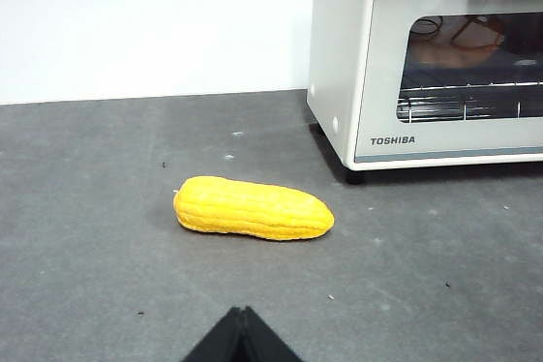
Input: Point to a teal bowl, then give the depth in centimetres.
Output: Not in the image.
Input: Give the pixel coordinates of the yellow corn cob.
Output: x=253, y=207
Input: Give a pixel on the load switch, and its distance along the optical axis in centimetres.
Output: Load switch not found.
